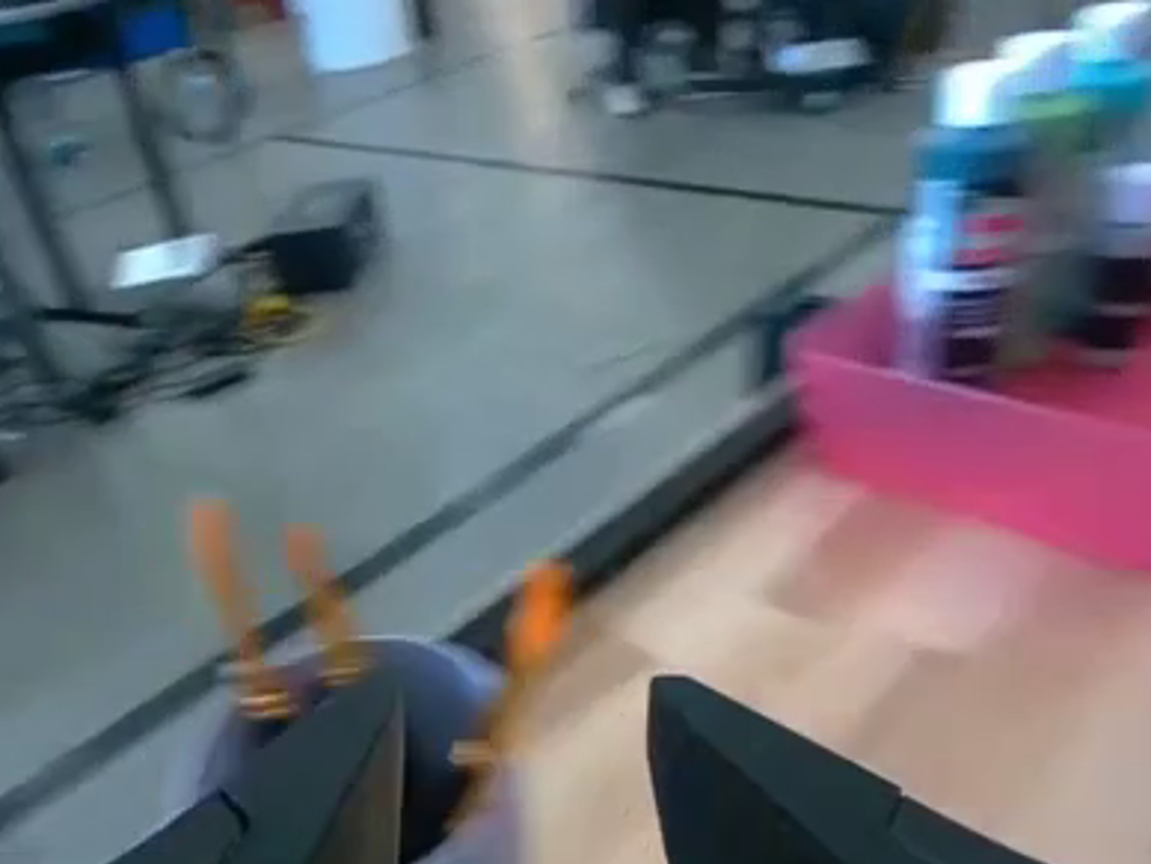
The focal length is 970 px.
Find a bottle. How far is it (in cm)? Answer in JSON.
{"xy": [974, 206], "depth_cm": 44.3}
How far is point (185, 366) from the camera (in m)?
2.860
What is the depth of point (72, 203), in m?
3.948
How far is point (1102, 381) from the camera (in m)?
0.498
